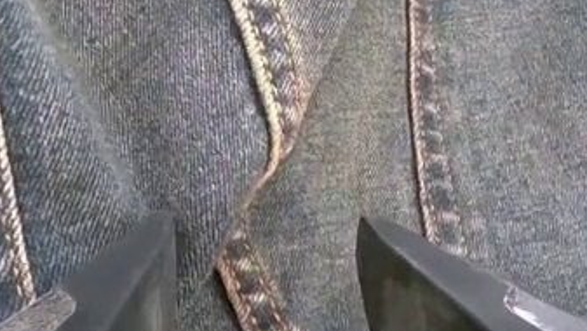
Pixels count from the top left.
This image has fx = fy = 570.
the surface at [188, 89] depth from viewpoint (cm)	12
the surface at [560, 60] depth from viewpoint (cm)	20
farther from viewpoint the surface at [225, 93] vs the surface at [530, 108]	surface at [530, 108]
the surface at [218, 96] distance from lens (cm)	12
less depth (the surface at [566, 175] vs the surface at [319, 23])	surface at [319, 23]
